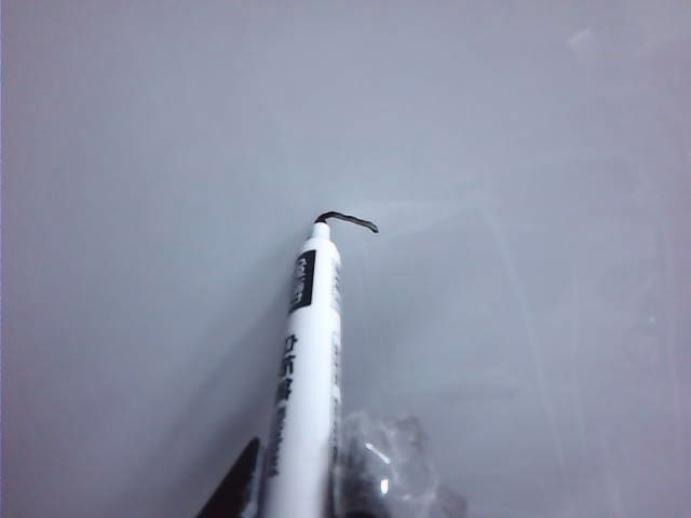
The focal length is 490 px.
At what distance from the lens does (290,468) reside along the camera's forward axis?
0.09 m

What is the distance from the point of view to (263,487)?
85 mm

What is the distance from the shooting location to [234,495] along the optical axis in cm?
8.1
